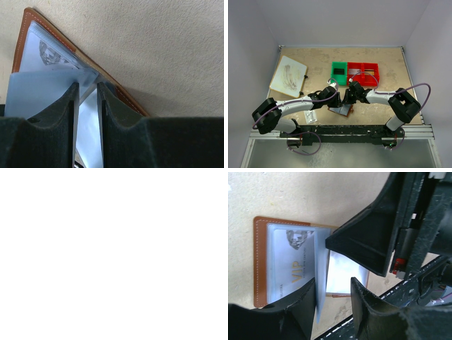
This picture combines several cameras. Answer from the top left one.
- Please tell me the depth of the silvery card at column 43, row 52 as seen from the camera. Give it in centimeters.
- 16.1 centimeters.
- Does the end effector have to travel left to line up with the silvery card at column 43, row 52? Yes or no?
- Yes.
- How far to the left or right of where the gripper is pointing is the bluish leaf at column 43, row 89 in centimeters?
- Left by 3.9 centimeters.
